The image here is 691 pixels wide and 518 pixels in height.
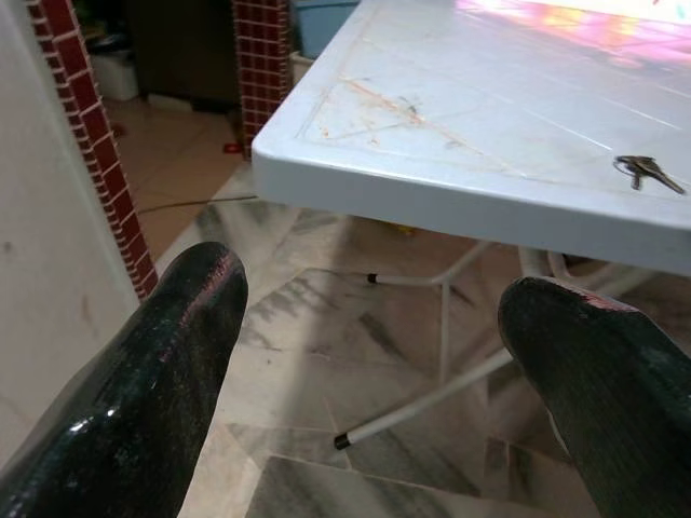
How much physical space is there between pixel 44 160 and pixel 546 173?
2.121ft

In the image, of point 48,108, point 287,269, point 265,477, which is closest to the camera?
point 48,108

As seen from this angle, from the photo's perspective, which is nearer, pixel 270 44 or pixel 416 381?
pixel 416 381

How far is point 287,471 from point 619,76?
2.789 feet

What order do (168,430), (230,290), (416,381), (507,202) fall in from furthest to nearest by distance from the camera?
(416,381)
(507,202)
(230,290)
(168,430)

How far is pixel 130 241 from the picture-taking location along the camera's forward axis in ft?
2.633

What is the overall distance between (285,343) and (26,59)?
2.402ft

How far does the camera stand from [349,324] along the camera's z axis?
1127mm

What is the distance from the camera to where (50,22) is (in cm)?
55.8

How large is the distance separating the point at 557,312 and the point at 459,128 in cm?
34.2

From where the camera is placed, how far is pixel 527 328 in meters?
0.095

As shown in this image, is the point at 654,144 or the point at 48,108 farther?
the point at 48,108

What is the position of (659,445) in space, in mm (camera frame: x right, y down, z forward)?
(43, 26, 60)

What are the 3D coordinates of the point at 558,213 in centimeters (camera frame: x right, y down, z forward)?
(15.2, -3.2, 31.7)

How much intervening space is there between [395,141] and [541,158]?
0.123 metres

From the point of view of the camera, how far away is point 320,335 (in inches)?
43.12

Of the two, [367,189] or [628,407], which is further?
[367,189]

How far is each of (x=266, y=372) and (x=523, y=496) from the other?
0.587 m

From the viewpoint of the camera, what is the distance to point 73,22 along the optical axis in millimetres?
593

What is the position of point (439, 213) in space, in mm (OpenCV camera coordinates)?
(70, -33, 335)

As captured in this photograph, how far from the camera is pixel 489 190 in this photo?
0.321 meters

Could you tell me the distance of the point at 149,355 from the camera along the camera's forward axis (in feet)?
0.204

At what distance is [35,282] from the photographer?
0.643 meters
